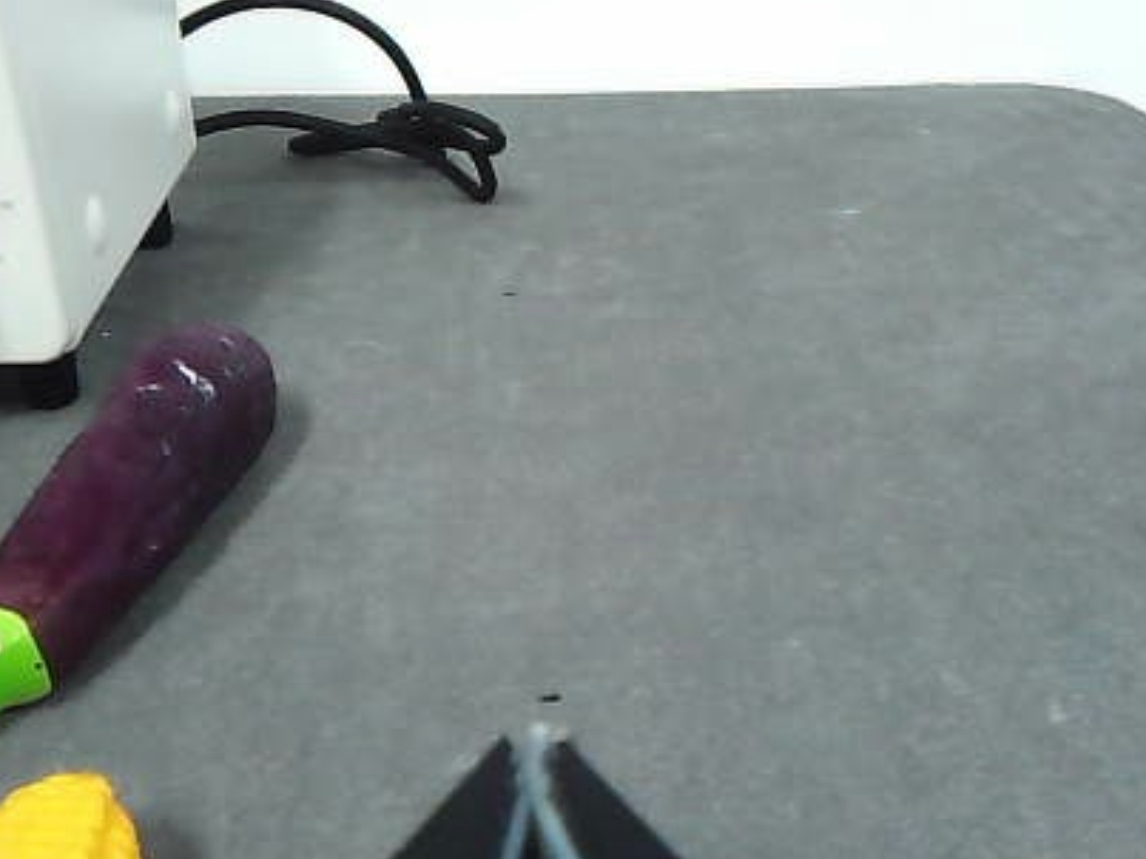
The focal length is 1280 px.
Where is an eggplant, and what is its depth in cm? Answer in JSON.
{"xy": [183, 425], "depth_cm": 35.6}
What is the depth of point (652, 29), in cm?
74.4
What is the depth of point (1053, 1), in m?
0.75
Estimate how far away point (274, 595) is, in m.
0.35
